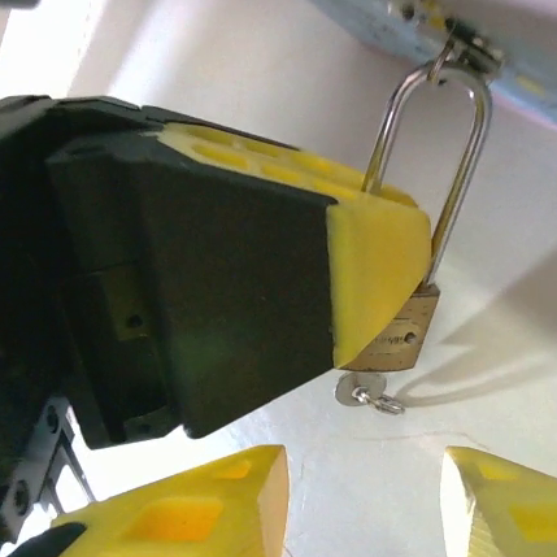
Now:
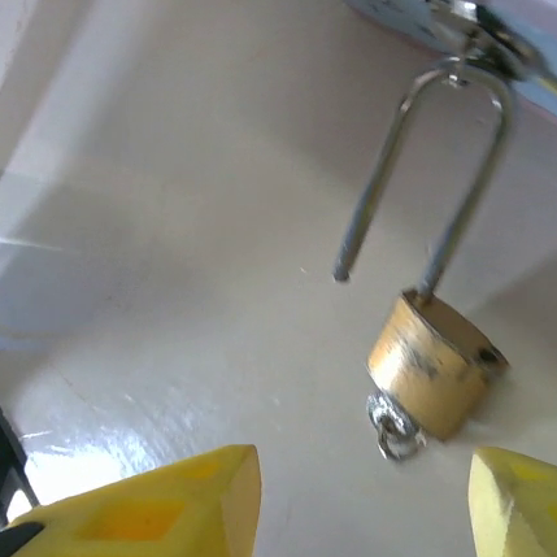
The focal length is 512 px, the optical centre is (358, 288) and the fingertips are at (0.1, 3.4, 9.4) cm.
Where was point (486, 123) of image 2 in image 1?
[467, 116]
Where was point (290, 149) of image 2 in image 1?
[303, 144]
